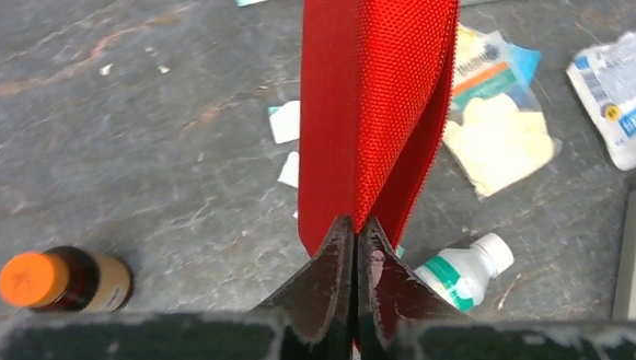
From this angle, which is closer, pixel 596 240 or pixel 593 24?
pixel 596 240

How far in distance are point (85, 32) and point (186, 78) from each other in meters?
0.10

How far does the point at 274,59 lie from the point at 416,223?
0.611 ft

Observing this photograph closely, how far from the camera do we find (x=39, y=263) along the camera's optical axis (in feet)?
0.90

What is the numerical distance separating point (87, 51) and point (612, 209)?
46.5 centimetres

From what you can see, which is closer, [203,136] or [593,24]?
[203,136]

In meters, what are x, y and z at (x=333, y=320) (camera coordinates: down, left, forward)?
(0.022, -0.003, 0.074)

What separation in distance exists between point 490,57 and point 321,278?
1.179 ft

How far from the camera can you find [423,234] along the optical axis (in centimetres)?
37.4

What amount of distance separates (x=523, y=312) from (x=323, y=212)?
0.882 feet

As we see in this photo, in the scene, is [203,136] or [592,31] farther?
[592,31]

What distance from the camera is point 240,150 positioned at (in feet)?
1.29

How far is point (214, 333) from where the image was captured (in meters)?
0.03

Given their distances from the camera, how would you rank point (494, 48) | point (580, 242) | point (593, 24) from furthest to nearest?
point (593, 24) > point (494, 48) > point (580, 242)

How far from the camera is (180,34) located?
1.378 ft

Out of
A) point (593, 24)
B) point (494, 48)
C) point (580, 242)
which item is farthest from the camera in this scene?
point (593, 24)

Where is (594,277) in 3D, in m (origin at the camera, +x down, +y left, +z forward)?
(0.079, -0.225, 0.365)

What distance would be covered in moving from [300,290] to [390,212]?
73mm

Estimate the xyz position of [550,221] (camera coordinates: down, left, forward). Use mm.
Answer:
(35, -193, 377)

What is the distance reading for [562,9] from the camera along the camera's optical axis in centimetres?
42.9

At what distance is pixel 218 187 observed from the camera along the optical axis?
385 millimetres

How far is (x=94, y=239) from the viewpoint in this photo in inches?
14.77

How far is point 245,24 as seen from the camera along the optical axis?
42.3 cm
